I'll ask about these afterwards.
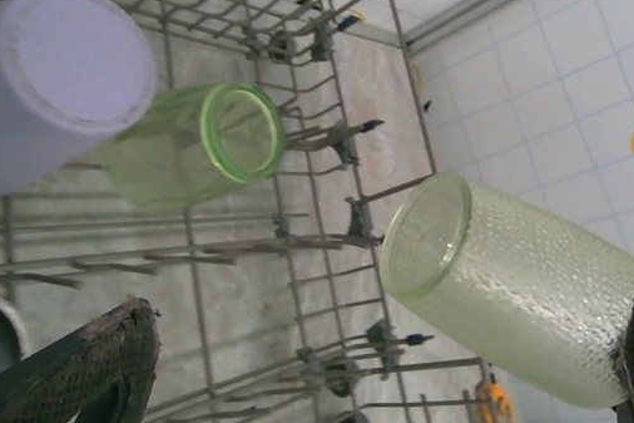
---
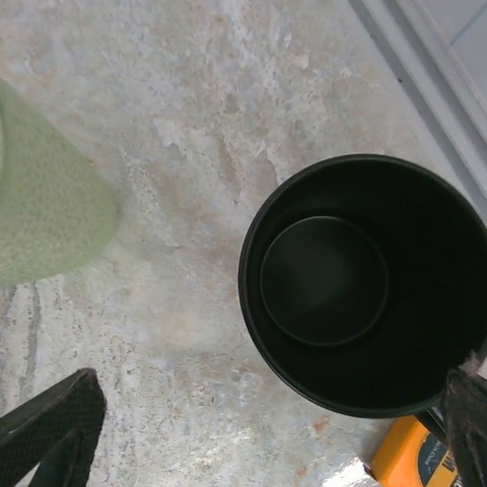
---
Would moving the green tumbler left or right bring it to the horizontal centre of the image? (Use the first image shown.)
right
